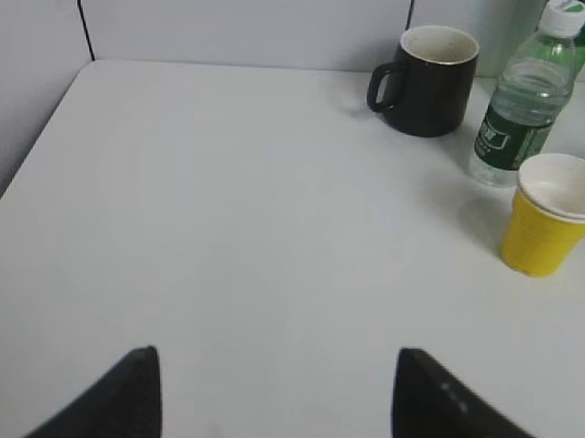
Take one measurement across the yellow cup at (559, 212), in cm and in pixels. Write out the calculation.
Physical span ≈ 9.9 cm
Edge pixels: (545, 276), (572, 156)
Span in the image = √((572 − 545)² + (276 − 156)²) = 123 px
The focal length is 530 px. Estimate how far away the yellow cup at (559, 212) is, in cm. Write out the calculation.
Distance = focal length × physical span ÷ span in the image = 530 × 9.9 ÷ 123 = 42.7 cm
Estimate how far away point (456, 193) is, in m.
0.52
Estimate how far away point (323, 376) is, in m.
0.38
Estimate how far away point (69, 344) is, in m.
0.40
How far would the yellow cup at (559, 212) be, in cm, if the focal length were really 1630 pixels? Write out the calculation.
Distance = focal length × physical span ÷ span in the image = 1630 × 9.9 ÷ 123 = 131.2 cm
